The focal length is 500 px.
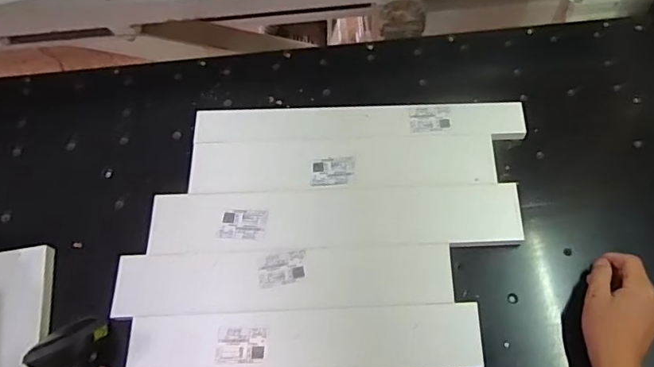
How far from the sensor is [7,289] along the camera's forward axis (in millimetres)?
647

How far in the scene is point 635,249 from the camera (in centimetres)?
60.1

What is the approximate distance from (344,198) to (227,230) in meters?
0.153

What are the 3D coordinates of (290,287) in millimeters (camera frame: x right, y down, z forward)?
(-42, 125, 601)

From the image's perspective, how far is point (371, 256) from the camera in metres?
0.598

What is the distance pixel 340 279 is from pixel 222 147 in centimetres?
25.1

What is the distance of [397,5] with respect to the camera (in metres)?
1.069

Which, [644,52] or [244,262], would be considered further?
[644,52]

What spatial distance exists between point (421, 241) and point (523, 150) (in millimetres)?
207

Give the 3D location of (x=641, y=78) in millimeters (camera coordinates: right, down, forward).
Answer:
(470, -159, 698)

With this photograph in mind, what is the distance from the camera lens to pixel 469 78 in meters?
0.734

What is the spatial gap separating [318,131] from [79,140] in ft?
1.106

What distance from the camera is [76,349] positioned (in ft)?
1.844

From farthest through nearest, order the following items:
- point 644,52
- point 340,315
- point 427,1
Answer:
point 427,1, point 644,52, point 340,315

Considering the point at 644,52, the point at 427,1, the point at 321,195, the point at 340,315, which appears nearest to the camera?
the point at 340,315

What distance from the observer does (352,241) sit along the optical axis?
0.610 m

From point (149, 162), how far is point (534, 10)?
2.894 ft

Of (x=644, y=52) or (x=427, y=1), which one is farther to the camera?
(x=427, y=1)

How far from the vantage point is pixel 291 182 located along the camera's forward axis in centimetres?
66.9

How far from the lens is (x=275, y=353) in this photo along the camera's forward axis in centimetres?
56.9

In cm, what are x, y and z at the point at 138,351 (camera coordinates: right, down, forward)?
(-21.0, 19.2, 58.8)

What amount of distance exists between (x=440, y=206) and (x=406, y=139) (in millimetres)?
109

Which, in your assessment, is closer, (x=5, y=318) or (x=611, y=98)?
(x=5, y=318)
